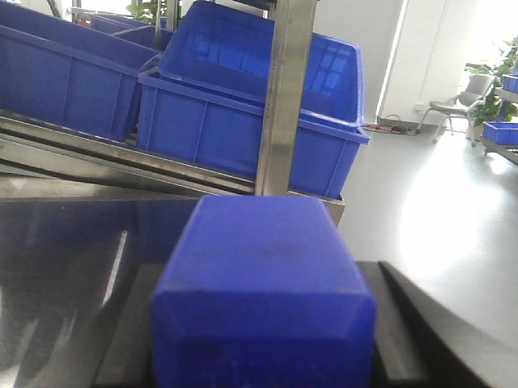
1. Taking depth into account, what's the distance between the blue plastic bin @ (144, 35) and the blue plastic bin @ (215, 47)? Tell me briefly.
Roughly 41.4 centimetres in a straight line.
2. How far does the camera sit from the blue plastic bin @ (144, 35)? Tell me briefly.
134.7 centimetres, roughly.
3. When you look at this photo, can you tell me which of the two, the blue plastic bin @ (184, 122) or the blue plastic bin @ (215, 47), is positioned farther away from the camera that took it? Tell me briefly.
I think the blue plastic bin @ (215, 47).
